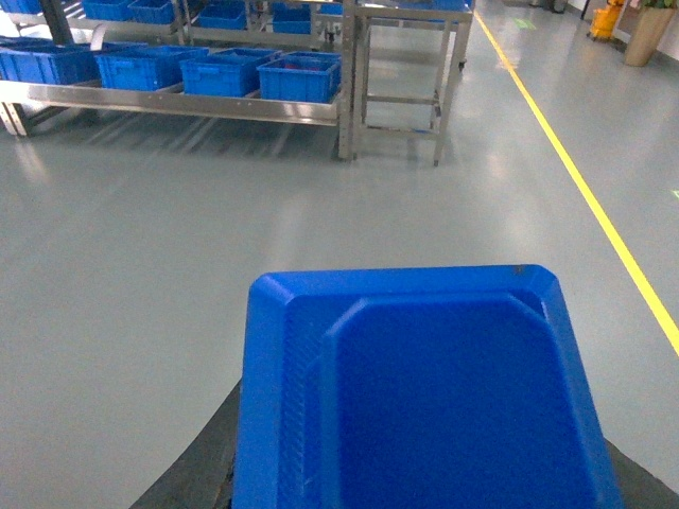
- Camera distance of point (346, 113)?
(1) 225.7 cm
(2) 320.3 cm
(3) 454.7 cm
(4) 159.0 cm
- 1
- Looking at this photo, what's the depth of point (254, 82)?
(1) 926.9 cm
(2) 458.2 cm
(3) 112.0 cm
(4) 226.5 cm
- 4
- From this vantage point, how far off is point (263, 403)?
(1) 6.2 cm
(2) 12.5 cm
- 1
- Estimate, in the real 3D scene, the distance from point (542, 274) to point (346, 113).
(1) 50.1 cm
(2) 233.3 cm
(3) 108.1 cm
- 2
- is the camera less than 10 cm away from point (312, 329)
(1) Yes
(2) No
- 1
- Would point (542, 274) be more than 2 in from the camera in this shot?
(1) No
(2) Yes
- 2
